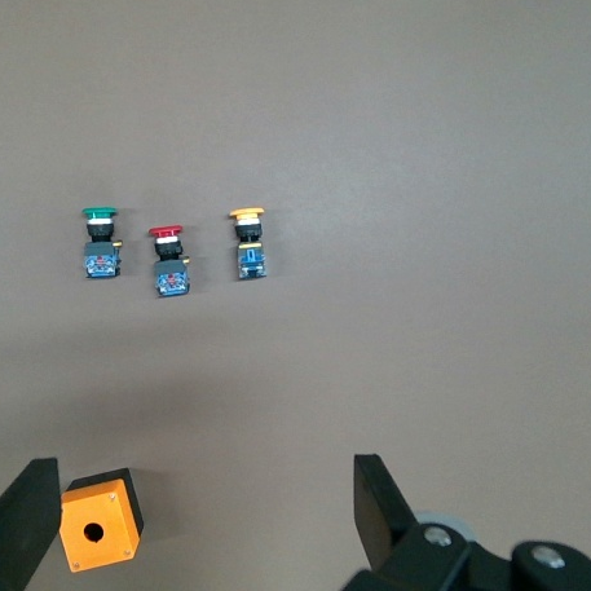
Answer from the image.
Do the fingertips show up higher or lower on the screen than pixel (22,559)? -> higher
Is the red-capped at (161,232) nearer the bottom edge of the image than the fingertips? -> no
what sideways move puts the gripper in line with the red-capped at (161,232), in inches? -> left: 2.9
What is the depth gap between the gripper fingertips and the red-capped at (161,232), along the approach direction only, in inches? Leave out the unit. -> 16.0
